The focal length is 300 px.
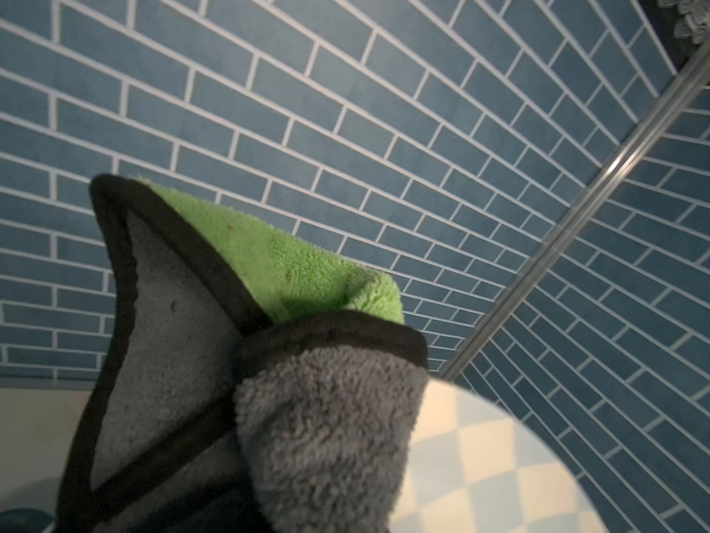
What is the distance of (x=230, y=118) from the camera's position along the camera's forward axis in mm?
355

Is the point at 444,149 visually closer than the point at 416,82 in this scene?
No

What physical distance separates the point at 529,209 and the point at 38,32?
761 mm

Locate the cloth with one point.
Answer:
[323,415]

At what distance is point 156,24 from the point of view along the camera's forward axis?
28.5 centimetres

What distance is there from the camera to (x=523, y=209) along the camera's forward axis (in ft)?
2.134

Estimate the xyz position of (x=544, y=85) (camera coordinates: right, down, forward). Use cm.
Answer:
(29.0, -26.2, 51.3)

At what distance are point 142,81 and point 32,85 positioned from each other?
9.7 cm

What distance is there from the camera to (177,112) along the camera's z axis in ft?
1.078

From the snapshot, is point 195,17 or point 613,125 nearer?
point 195,17

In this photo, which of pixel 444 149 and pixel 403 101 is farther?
pixel 444 149

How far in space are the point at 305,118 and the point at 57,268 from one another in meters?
0.374

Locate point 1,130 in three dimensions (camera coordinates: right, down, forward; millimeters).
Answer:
(-355, -129, 271)

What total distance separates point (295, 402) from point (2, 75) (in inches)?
16.49

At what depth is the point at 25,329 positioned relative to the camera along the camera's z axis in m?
0.371

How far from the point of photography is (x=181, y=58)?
1.005ft

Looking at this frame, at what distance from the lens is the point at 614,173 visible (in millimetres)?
668

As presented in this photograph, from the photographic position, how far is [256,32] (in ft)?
1.061
